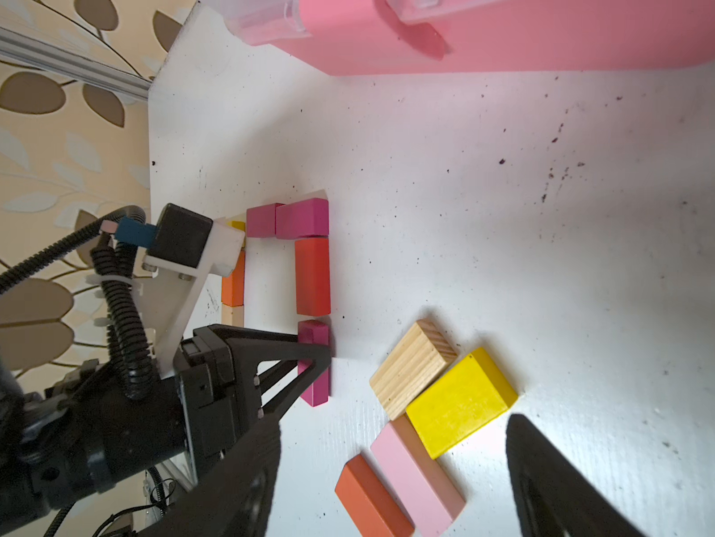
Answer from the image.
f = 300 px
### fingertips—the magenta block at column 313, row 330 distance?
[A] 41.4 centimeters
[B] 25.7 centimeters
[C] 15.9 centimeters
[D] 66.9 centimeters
[C] 15.9 centimeters

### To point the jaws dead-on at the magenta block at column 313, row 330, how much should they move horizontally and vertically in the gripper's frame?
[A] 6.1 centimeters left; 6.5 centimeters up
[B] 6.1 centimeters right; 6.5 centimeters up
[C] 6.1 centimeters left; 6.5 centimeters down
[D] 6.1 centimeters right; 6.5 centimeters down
[C] 6.1 centimeters left; 6.5 centimeters down

